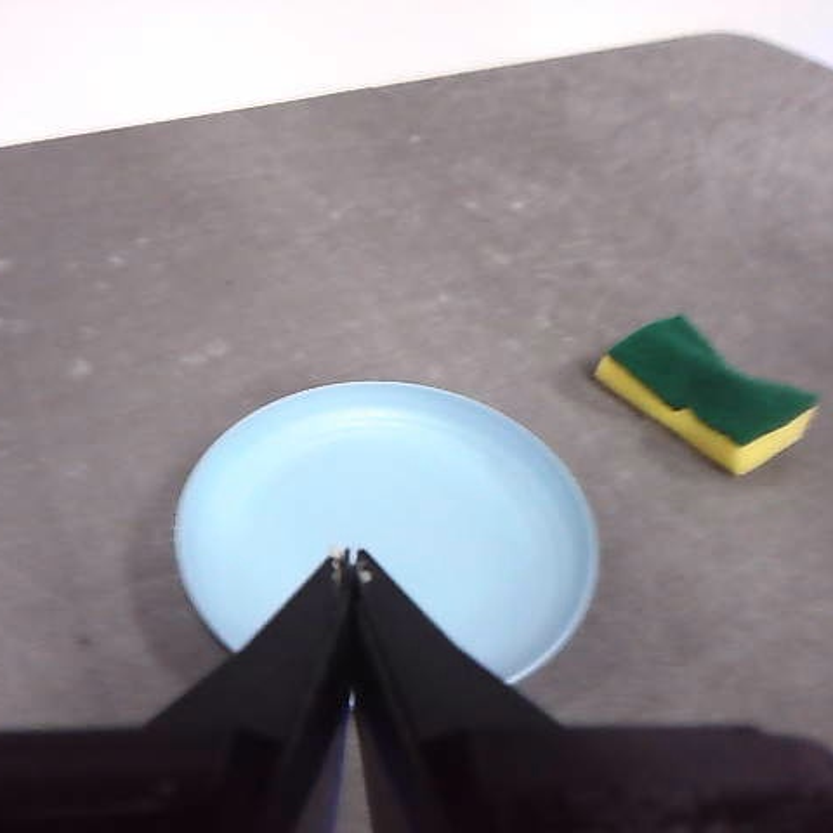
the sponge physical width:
2 inches
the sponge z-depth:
18 inches
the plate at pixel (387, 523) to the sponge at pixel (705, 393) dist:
8 inches
